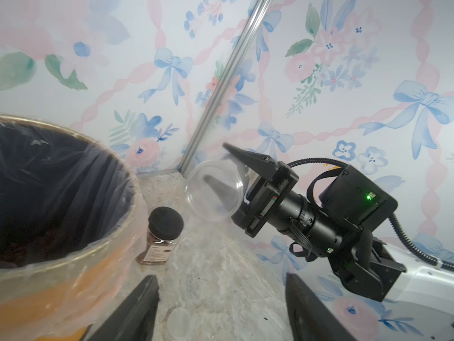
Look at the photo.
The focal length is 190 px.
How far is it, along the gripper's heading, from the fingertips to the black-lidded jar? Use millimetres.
In the pointing direction, the distance still to close between the jaws and the black-lidded jar is 260 mm.

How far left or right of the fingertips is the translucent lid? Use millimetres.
Lining my fingers up with the translucent lid takes a sideways move of 94 mm left.

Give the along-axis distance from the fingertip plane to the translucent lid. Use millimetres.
Counting only the direction the gripper points, the translucent lid is ahead of the jaw tips by 174 mm.

